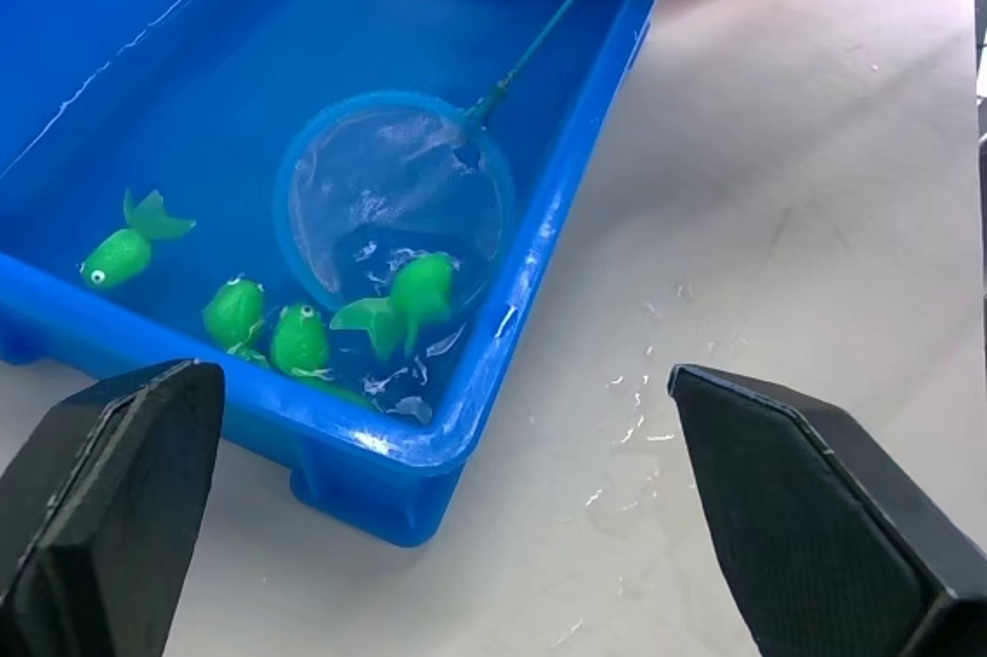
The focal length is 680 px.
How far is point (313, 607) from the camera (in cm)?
18.6
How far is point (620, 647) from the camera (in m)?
0.193
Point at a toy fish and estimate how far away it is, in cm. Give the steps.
Location: (233, 312)
Endpoints: (203, 313), (262, 313)
Size in pixels = 262 - 203 = 59 px
Real size: about 1.7 cm
Distance from the camera = focal length * real size / size in pixels = 680 * 1.7 / 59 = 19.6 cm
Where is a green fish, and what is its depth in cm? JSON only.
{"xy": [122, 255], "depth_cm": 20.7}
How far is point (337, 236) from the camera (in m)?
0.219
